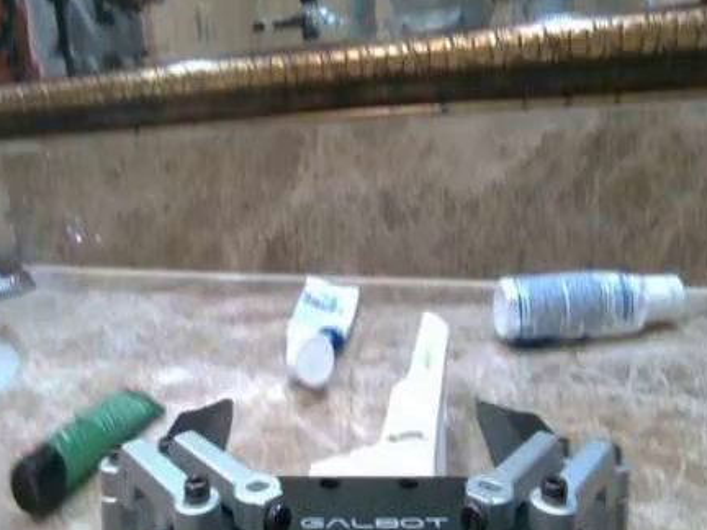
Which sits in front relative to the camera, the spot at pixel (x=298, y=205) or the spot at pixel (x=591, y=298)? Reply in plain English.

The spot at pixel (x=591, y=298) is nearer.

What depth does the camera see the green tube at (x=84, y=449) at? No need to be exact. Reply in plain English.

The depth is 12 in.

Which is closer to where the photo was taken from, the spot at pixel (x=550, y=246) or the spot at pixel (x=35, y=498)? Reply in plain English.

The spot at pixel (x=35, y=498) is closer.

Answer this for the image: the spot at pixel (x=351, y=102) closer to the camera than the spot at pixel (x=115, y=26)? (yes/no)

yes

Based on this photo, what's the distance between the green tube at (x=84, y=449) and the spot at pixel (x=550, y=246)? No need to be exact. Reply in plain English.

Around 16 in.

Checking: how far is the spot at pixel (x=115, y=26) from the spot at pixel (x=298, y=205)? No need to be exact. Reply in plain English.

Around 38 in, point to point.

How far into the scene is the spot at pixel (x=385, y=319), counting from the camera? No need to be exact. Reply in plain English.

It's 19 in away.

